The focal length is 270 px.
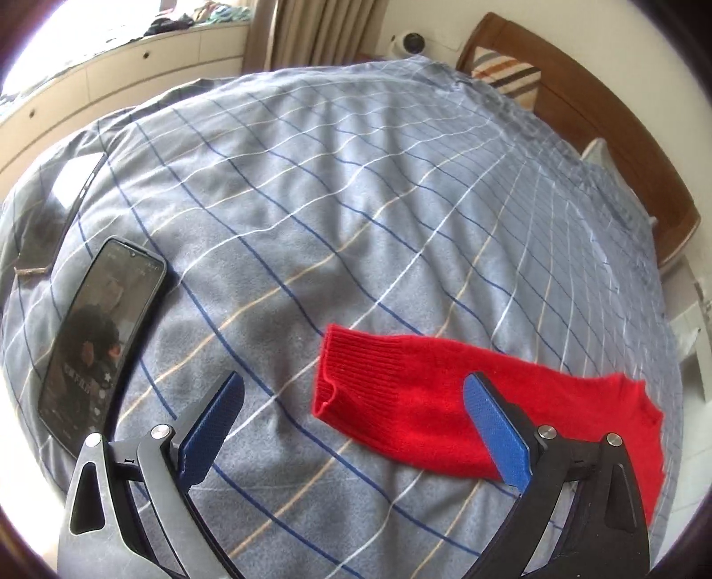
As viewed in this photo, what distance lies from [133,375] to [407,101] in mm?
587

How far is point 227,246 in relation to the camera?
0.171m

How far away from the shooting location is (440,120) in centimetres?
45.6

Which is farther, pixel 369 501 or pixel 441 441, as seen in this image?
pixel 441 441

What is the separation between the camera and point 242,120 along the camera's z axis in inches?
10.19

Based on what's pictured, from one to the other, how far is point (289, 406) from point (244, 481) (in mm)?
50

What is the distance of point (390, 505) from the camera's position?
0.124m

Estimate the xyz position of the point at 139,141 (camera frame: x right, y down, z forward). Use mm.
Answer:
(-238, -172, 199)

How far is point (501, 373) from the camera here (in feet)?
0.593

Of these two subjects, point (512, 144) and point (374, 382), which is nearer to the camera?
point (374, 382)

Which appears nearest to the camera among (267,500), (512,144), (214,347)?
(267,500)

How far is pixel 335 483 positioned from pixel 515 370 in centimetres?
15.6

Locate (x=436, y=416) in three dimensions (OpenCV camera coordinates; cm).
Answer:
(5.3, 7.6, 15.6)

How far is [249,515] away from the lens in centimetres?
10.1

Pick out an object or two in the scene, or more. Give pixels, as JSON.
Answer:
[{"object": "lit screen", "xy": [98, 339]}]

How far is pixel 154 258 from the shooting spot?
148mm

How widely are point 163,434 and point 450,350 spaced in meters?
0.170

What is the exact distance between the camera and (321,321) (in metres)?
0.171
